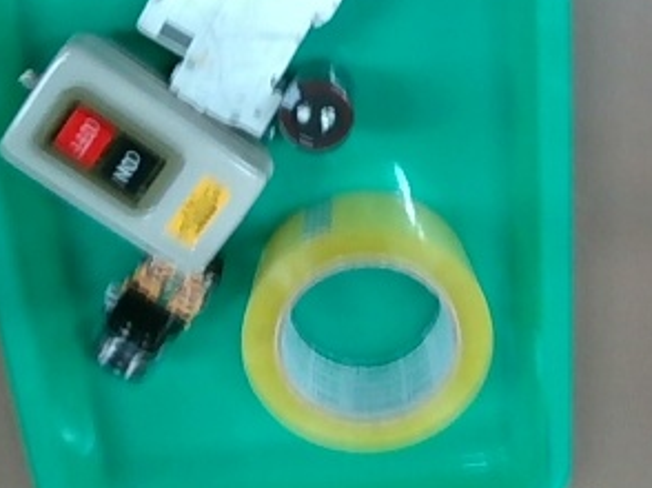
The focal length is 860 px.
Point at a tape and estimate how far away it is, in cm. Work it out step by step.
Pixel: (395, 402)
Opposite edges: (367, 194), (367, 449)
Apparent size = 449 - 194 = 255 px
True size ≈ 11.7 cm
Distance = focal length × true size / apparent size = 860 × 11.7 / 255 = 39.5 cm
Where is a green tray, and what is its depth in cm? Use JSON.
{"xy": [169, 469], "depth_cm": 44.9}
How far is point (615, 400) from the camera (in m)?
0.45
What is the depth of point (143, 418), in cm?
43.9
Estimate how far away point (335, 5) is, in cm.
34.6
